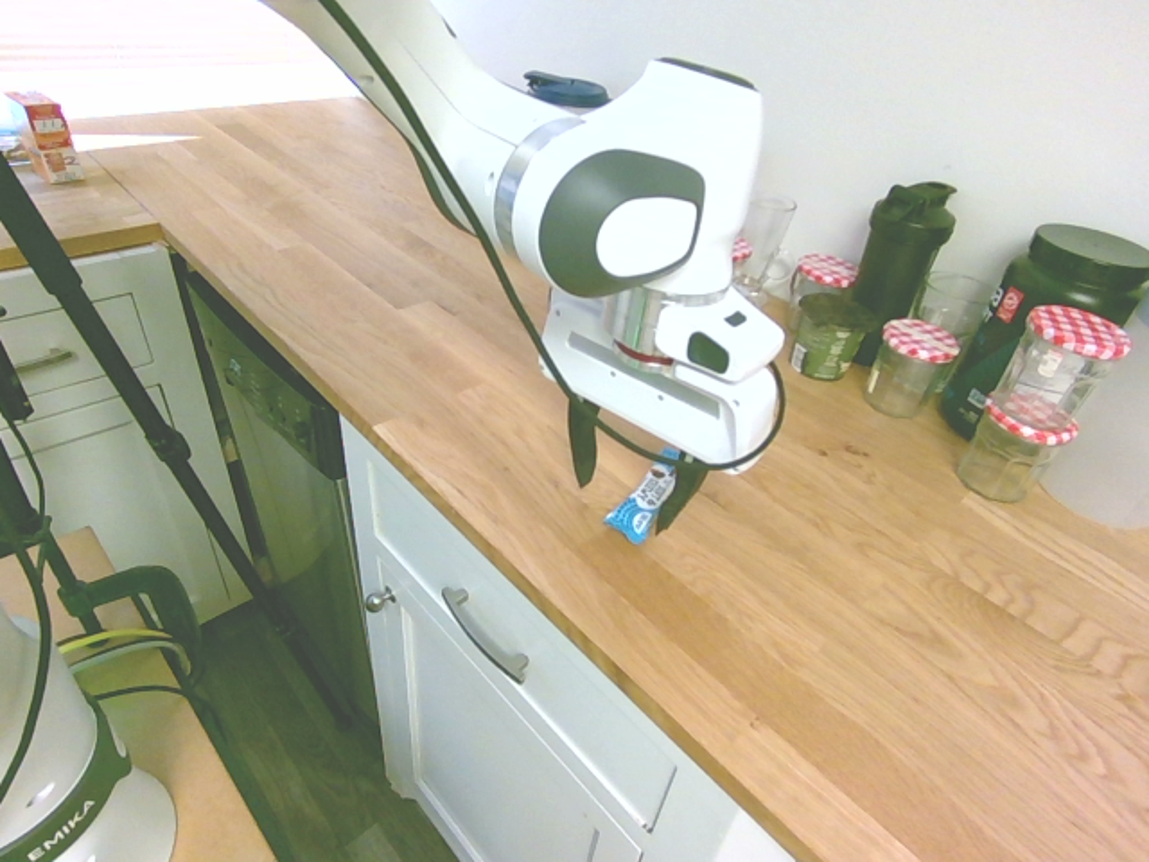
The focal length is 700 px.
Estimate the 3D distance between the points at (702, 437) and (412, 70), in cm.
30.1
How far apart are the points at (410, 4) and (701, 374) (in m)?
0.28
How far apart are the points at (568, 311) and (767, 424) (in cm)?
17.5
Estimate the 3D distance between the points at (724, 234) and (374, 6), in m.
0.23
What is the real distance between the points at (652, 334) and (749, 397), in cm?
7.8
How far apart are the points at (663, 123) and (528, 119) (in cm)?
7.8
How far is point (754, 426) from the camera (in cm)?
48.3
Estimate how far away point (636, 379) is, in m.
0.53
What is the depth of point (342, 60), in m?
0.37
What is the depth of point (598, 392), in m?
0.56
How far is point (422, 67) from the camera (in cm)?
39.0
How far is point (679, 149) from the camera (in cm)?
39.6
